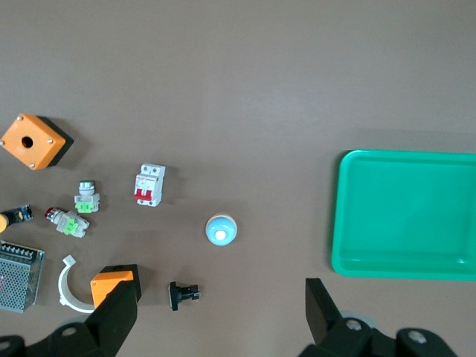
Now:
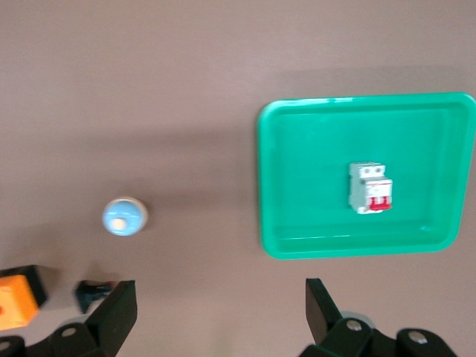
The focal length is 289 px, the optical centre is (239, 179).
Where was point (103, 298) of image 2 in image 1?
[190, 298]
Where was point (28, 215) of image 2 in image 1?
[141, 222]
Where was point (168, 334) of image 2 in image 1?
[236, 337]
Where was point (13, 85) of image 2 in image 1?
[154, 120]
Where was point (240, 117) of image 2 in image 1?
[323, 160]
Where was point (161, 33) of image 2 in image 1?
[272, 93]
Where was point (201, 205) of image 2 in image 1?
[283, 226]
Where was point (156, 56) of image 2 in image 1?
[266, 109]
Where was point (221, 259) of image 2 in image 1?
[292, 273]
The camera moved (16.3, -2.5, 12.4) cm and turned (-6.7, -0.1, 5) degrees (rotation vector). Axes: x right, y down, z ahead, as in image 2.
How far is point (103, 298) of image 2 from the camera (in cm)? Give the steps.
Same point in image 1: (190, 298)
Lens distortion: small
Corrected for the turn = (190, 298) rotated by (6.7, 0.1, -5) degrees = (201, 264)
Parallax in x = 201 - 103 = 98 px
Pixels from centre = 201 - 239 = -38 px
Depth = (focal length × move right - pixels from centre × move ahead) / parallax = (289 × 16.3 - (-38) × 12.4) / 98 = (4710.7 - (-471.2)) / 98 = 5181.9 / 98 = 52.9 cm
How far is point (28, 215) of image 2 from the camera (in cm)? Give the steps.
Same point in image 1: (141, 222)
Lens distortion: small
Corrected for the turn = (141, 222) rotated by (6.7, 0.1, -5) degrees = (145, 196)
Parallax in x = 145 - 28 = 117 px
Pixels from centre = 145 - 239 = -94 px
Depth = (focal length × move right - pixels from centre × move ahead) / parallax = (289 × 16.3 - (-94) × 12.4) / 117 = (4710.7 - (-1165.6)) / 117 = 5876.3 / 117 = 50.2 cm
